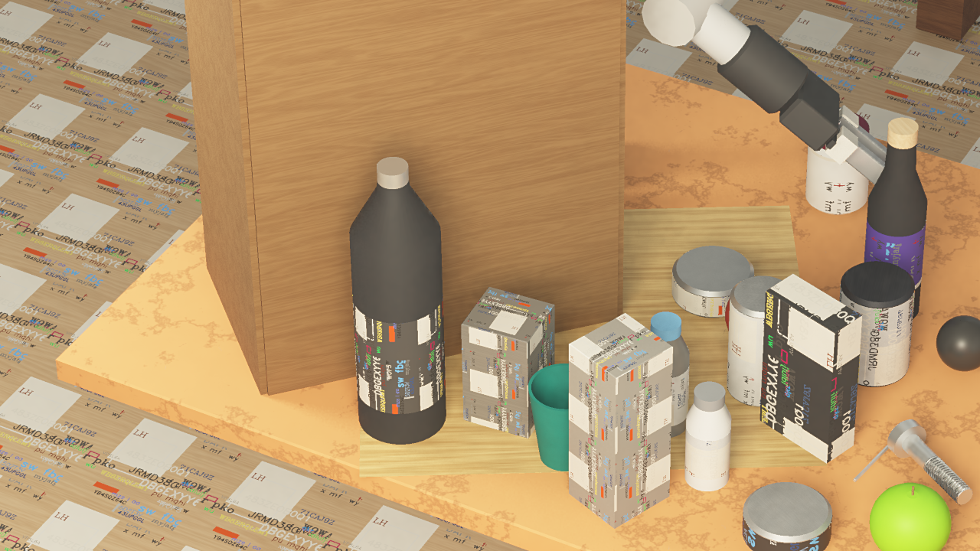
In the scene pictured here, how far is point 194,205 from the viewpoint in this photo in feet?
15.738

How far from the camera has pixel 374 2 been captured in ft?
10.644

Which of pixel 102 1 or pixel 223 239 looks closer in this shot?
pixel 223 239

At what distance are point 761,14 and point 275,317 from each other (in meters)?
1.868

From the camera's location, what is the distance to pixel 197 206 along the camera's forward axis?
479.6 centimetres

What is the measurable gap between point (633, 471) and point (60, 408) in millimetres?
1349

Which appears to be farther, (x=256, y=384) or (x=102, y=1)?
(x=102, y=1)

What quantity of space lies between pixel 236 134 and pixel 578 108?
1.116ft

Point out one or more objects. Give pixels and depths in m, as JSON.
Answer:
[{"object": "box", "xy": [504, 359], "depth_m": 3.383}]

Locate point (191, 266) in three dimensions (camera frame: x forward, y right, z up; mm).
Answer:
(3660, -316, 9)

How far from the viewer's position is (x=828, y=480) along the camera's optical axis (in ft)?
11.088

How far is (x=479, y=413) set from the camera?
3.443m

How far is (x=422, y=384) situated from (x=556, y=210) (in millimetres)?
230

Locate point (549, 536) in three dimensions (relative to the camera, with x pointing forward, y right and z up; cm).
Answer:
(332.4, 5.7, -25.1)

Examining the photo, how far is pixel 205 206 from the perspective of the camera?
11.752 ft

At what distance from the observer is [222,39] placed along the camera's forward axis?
3286 mm

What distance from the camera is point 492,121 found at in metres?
3.373
